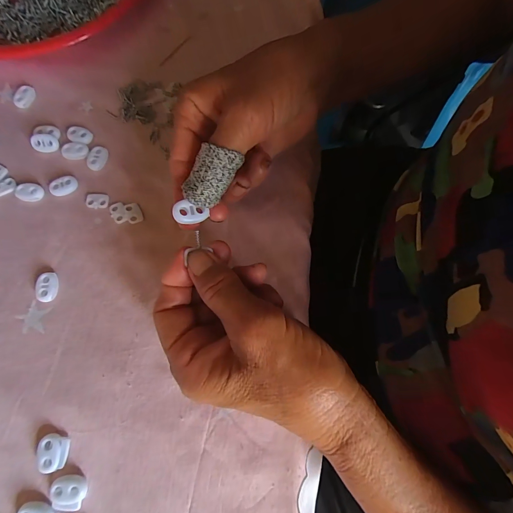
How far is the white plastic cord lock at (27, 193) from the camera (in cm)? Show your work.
Edge pixels: (14, 192), (44, 192)
Physical size ≈ 2.5 cm
Size in pixels = 44 − 14 = 30 px
Focal length ≈ 310 px
Depth = focal length × physical size ÷ size in pixels = 310 × 2.5 ÷ 30 = 25.8 cm
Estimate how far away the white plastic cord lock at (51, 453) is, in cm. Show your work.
Edge pixels: (52, 433), (52, 473)
Physical size ≈ 2.6 cm
Size in pixels = 473 − 433 = 40 px
Depth = focal length × physical size ÷ size in pixels = 310 × 2.6 ÷ 40 = 20.1 cm
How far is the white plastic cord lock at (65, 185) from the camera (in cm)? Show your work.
Edge pixels: (49, 192), (77, 180)
Physical size ≈ 2.5 cm
Size in pixels = √((77 − 49)² + (192 − 180)²) = 30 px
Depth = focal length × physical size ÷ size in pixels = 310 × 2.5 ÷ 30 = 25.8 cm
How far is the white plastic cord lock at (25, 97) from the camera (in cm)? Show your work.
Edge pixels: (24, 85), (24, 109)
Physical size ≈ 2.2 cm
Size in pixels = 109 − 85 = 24 px
Depth = focal length × physical size ÷ size in pixels = 310 × 2.2 ÷ 24 = 28.4 cm
